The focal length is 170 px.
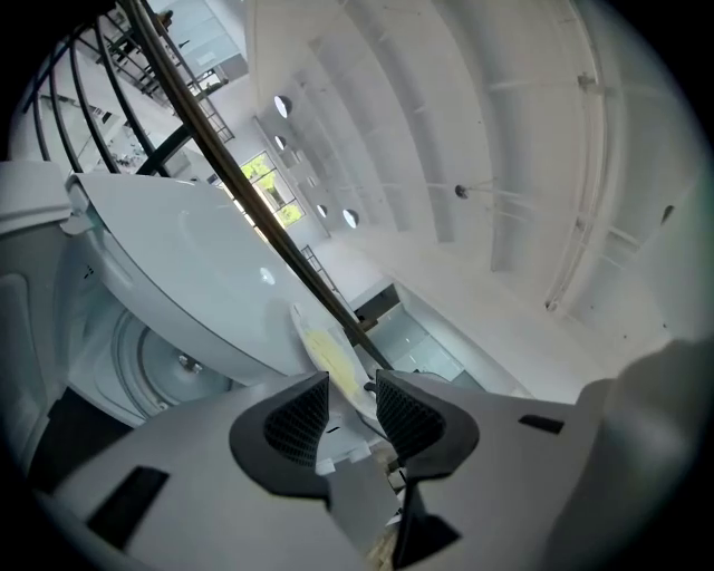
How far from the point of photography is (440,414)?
0.06 meters

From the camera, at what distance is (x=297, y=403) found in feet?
0.24

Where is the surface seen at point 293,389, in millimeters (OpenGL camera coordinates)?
(-33, -53, -78)

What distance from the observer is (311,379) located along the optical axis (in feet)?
0.30

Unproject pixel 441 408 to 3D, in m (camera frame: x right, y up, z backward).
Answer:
(0.036, -0.051, -0.058)

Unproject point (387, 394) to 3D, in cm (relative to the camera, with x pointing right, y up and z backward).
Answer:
(1.9, -6.3, -9.1)

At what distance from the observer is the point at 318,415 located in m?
0.09

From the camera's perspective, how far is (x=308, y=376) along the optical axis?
9.5 centimetres

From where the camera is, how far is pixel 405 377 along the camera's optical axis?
0.298ft

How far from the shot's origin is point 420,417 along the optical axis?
0.215ft

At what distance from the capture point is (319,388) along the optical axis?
9.2 centimetres

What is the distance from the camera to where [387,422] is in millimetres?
88
